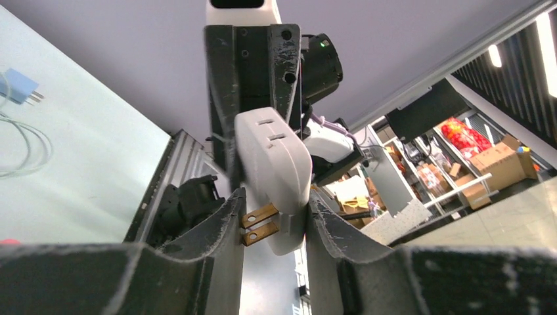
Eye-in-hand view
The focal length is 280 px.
Can you tell if pixel (418, 104) is more than 1.2m away from the camera?
Options: Yes | No
-> No
Camera-to-pixel (77, 77) range?
Options: 0.29m | 0.60m
-> 0.60m
By what amount is pixel (537, 50) deeper than pixel (183, 137)?
Options: 2.29m | 3.88m | 6.58m
-> 2.29m
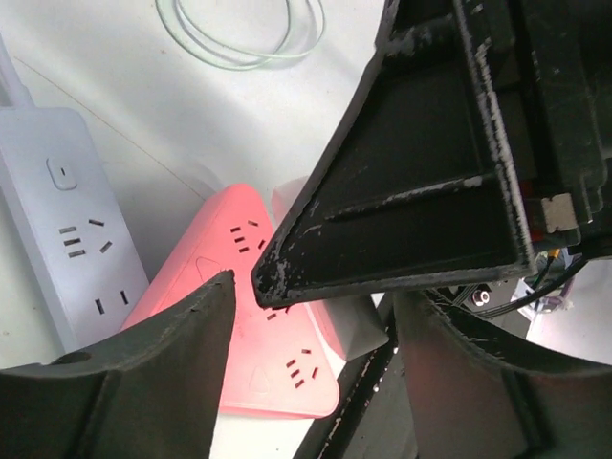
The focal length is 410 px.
Can you tell if pixel (311, 317) is more than 0.5m away from the camera?
Options: Yes | No
-> No
Camera-to-pixel (557, 292) range?
Options: 0.40m | 0.09m | 0.19m
-> 0.40m
By what amount is pixel (114, 235) deeper than pixel (333, 187)?
Options: 0.06m | 0.10m | 0.16m | 0.27m
-> 0.10m
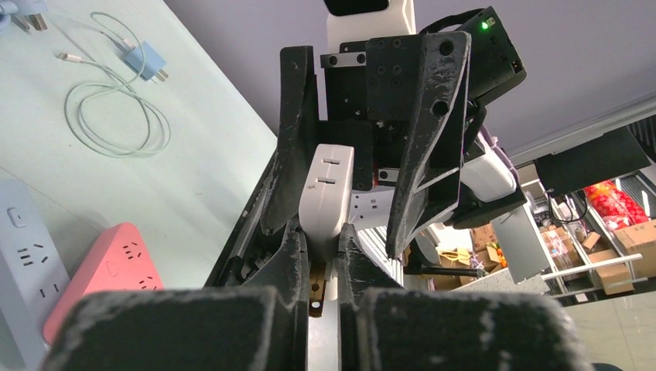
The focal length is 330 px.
Can you tell if pixel (175, 98) is more than 1m away from the camera?
Options: Yes | No
-> No
Camera-to-pixel (219, 192) range?
Options: 0.55m | 0.27m | 0.19m | 0.39m
-> 0.55m
By what amount is pixel (223, 112) deeper than pixel (98, 268)?
Options: 0.33m | 0.09m | 0.63m | 0.17m
-> 0.33m
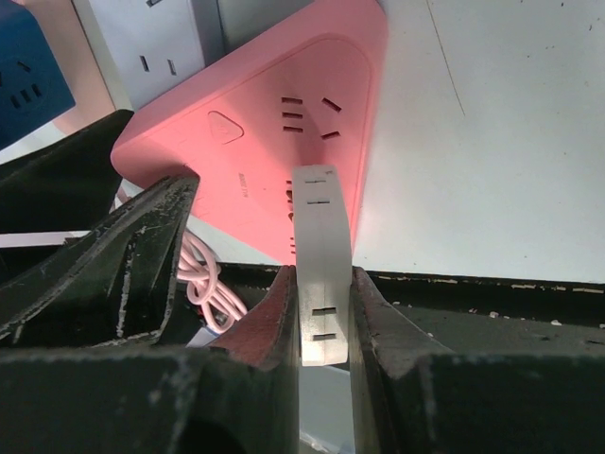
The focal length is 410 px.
Can you tell if pixel (549, 186) is more than 0.3m away from the camera?
Options: No | Yes
-> No
Camera-to-pixel (235, 57) range?
Options: 0.30m | 0.15m
-> 0.15m
By what amount is pixel (372, 239) deeper than pixel (168, 137)?
Options: 0.07m | 0.13m
-> 0.07m
